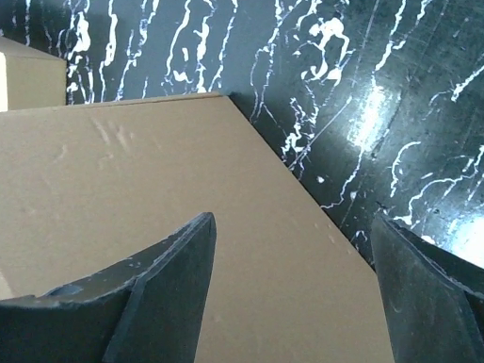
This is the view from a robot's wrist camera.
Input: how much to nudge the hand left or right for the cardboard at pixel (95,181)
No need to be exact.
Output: Left 4 inches
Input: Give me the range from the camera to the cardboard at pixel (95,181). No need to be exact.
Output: 7 inches
